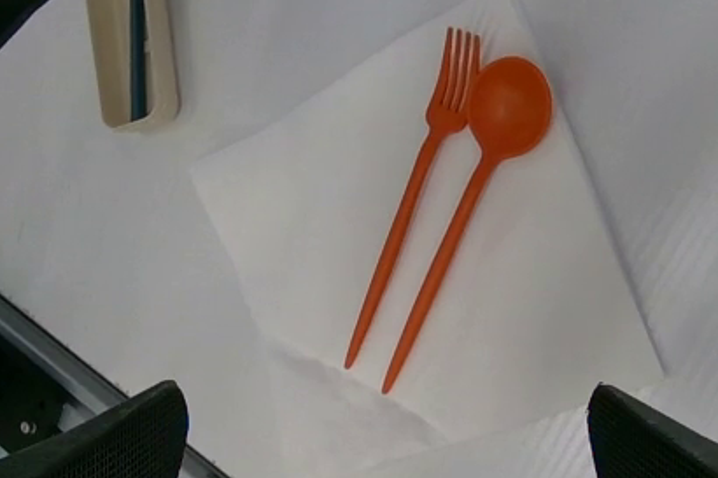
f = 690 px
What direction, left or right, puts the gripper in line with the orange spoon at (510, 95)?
Right for the orange spoon at (510, 95).
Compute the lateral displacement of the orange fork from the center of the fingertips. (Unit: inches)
From here, 1.4 inches right.
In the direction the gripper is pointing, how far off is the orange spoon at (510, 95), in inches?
7.5 inches more.
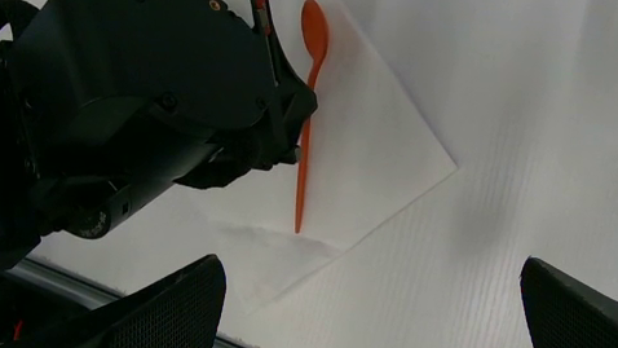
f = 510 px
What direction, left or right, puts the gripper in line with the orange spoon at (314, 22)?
Left for the orange spoon at (314, 22).
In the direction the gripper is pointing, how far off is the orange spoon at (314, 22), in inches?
10.7 inches more.
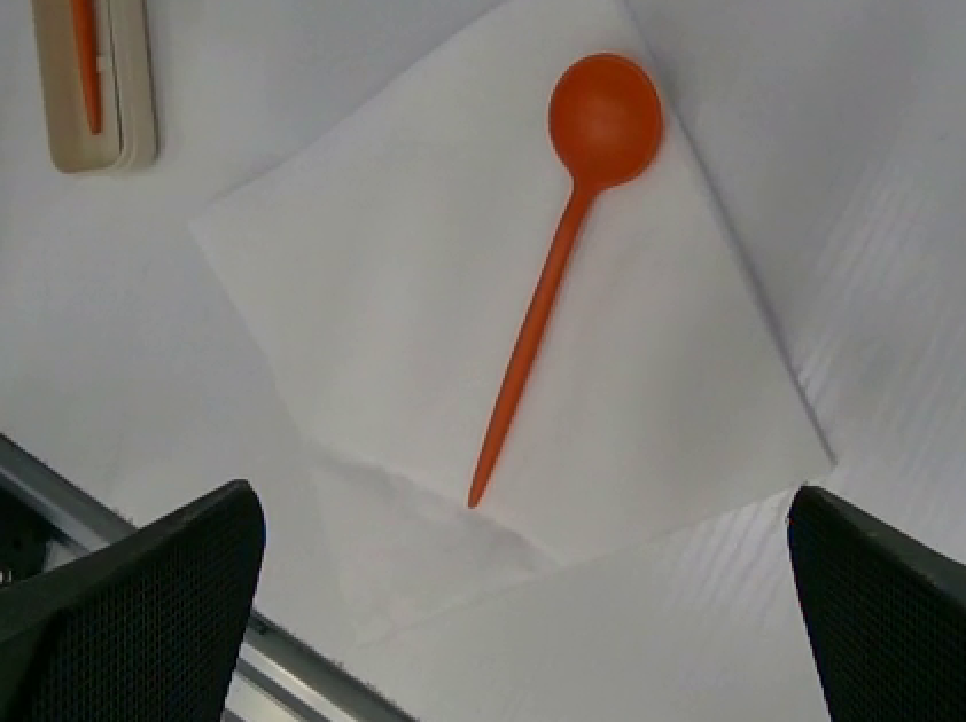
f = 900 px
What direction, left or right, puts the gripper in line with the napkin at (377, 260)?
Left for the napkin.
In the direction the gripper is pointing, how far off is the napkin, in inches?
7.5 inches more.
